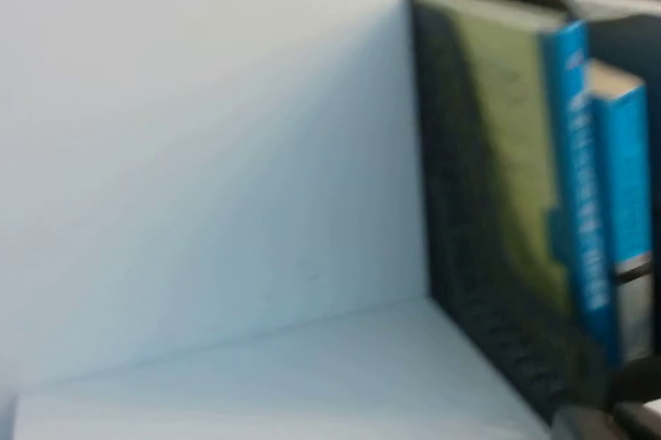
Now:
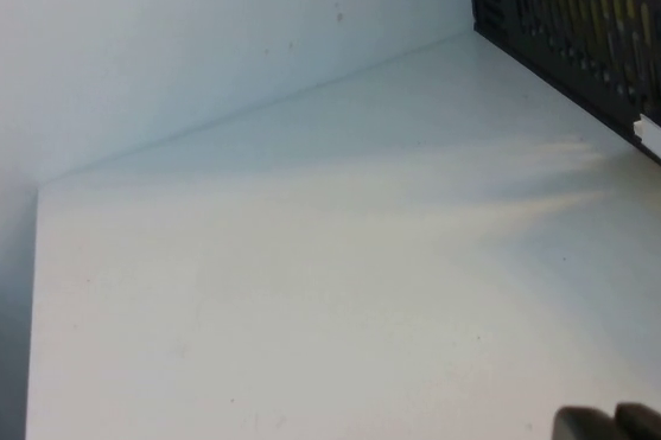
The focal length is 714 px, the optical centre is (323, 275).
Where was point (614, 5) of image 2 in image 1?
[547, 330]
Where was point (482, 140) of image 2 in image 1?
[431, 412]
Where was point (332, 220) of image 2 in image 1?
out of view
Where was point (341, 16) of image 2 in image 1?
[317, 273]
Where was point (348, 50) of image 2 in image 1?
[320, 300]
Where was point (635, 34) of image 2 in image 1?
[563, 359]
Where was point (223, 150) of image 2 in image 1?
[198, 381]
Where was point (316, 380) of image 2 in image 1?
out of view
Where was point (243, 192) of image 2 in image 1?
[213, 432]
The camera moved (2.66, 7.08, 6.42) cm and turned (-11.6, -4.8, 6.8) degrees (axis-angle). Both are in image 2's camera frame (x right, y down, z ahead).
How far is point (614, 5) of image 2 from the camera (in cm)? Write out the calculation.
Match in image 1: (547, 330)
Lens distortion: small
With the camera's turn undone = (547, 330) rotated by (11.6, 4.8, -6.8) degrees = (613, 153)
Disparity in y = 153 - 5 = 148 px
Pixels from centre = 153 - 275 = -122 px
Depth = (focal length × move down - pixels from centre × move ahead) / disparity = (714 × 7.08 - (-122) × 6.42) / 148 = (5055.12 - (-783.24)) / 148 = 5838.36 / 148 = 39.4 cm
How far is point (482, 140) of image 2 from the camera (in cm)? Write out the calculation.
Match in image 1: (431, 412)
Lens distortion: small
With the camera's turn undone = (431, 412) rotated by (11.6, 4.8, -6.8) degrees = (498, 250)
Disparity in y = 250 - 140 = 110 px
Pixels from centre = 250 - 275 = -25 px
Depth = (focal length × move down - pixels from centre × move ahead) / disparity = (714 × 7.08 - (-25) × 6.42) / 110 = (5055.12 - (-160.5)) / 110 = 5215.62 / 110 = 47.4 cm
